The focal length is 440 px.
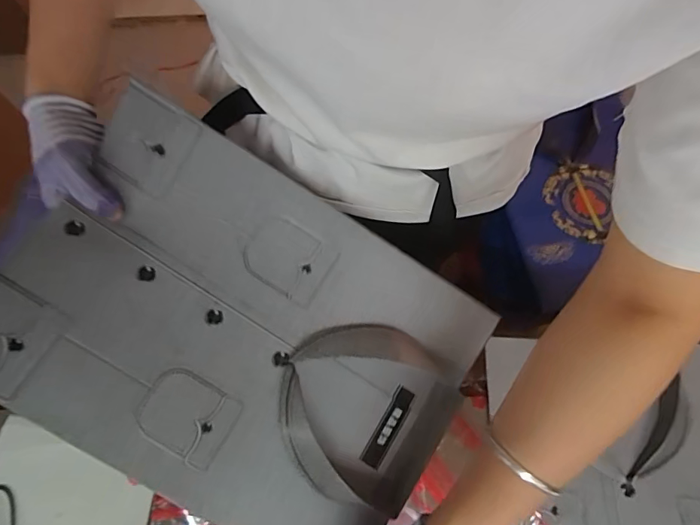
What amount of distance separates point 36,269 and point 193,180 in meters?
0.15

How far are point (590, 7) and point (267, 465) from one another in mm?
376

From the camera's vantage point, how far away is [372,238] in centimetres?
39.8

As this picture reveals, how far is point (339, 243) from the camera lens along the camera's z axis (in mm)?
398

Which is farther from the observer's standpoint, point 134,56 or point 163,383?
point 134,56

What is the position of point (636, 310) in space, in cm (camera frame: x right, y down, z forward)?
(17.7, 3.0, 28.6)

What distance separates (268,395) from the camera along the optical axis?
38.6 centimetres

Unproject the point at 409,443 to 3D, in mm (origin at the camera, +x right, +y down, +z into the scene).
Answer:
(53, 165, 404)

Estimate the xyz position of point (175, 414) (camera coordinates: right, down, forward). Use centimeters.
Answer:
(-14.8, 12.8, 35.9)

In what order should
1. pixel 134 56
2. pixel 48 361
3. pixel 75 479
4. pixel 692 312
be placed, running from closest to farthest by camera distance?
pixel 692 312 < pixel 48 361 < pixel 134 56 < pixel 75 479

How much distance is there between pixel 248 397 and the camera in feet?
1.25

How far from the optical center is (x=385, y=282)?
0.40 m

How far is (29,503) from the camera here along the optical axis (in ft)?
1.54

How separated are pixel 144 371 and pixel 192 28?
332 millimetres

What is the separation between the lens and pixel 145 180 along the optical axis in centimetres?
36.6

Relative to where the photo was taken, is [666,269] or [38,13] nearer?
[666,269]

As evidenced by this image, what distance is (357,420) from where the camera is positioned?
38.3cm

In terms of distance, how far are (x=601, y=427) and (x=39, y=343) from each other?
0.41 metres

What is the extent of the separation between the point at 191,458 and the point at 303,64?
0.32 meters

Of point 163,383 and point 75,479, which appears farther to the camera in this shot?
point 75,479

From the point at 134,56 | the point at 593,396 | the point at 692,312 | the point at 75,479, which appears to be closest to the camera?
the point at 692,312

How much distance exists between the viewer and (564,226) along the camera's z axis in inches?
29.02

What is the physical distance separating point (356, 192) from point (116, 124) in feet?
0.70
